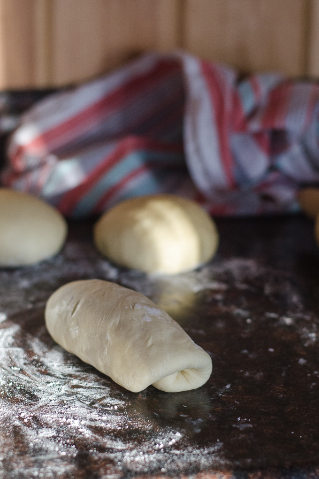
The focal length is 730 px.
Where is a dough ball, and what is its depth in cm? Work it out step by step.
Position in the image: (125, 336)
Edge pixels: (49, 297), (207, 380)
Span in the image = √((207 - 49)² + (380 - 297)²) = 178 px
Physical span ≈ 12.5 cm
Distance = focal length · physical span / span in the image = 730 · 12.5 / 178 = 51.3 cm
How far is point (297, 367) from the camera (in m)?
0.530
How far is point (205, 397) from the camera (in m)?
0.495
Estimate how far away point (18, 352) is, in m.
0.544
